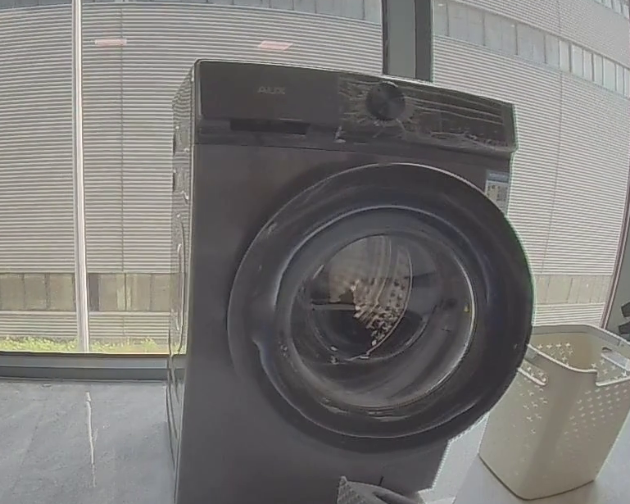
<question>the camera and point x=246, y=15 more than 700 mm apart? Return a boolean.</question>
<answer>True</answer>
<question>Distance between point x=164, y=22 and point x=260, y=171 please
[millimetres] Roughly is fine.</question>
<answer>That's roughly 785 mm.</answer>
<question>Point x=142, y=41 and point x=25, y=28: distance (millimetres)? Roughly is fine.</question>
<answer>Best guess: 347 mm.</answer>
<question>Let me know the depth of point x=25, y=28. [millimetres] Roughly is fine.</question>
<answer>I'd estimate 936 mm.</answer>
